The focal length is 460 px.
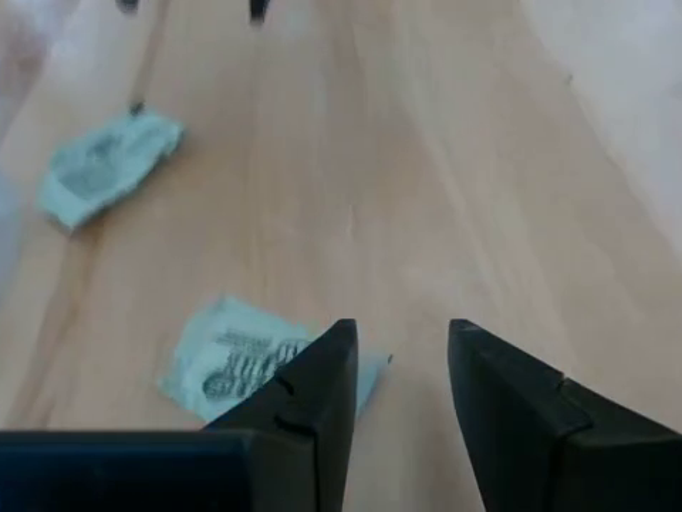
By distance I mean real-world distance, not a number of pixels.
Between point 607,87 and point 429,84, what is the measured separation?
3.18 inches

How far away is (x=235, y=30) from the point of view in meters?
0.226

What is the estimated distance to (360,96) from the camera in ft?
0.637

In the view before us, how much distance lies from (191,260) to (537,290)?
105 millimetres

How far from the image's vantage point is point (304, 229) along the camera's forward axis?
14.9 centimetres

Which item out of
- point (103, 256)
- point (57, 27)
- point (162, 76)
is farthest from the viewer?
point (57, 27)

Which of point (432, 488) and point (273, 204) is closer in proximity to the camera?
point (432, 488)

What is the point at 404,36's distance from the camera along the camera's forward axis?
8.86 inches

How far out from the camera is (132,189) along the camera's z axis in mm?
159

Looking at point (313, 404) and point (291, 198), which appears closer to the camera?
point (313, 404)

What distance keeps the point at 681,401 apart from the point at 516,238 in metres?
0.063

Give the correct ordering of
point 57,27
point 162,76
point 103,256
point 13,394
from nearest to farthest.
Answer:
point 13,394
point 103,256
point 162,76
point 57,27

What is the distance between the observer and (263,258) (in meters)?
0.142

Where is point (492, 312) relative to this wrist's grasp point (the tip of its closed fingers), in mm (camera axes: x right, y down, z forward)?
(30, -3, 23)

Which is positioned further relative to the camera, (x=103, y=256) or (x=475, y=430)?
(x=103, y=256)

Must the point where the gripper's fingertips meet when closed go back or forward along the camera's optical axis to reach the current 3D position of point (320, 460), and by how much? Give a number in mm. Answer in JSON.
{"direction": "back", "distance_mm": 48}

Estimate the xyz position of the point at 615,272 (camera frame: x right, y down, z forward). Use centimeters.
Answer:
(8.6, 0.5, 14.0)

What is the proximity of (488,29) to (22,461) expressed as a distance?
25.6cm

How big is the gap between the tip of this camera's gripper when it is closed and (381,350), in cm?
1.7

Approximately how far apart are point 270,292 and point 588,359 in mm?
91

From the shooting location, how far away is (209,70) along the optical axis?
8.04 inches

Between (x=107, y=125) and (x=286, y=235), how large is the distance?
0.276 feet

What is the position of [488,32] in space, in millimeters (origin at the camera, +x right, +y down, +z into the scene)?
(74, -113, 229)

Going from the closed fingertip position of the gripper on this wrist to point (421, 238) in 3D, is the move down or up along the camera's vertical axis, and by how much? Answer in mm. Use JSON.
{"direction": "up", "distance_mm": 25}

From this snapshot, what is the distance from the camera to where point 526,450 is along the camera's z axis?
0.066 meters

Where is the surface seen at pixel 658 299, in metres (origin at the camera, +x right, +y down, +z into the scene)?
(0.096, 0.013, 0.135)

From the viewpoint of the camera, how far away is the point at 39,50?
0.213 metres
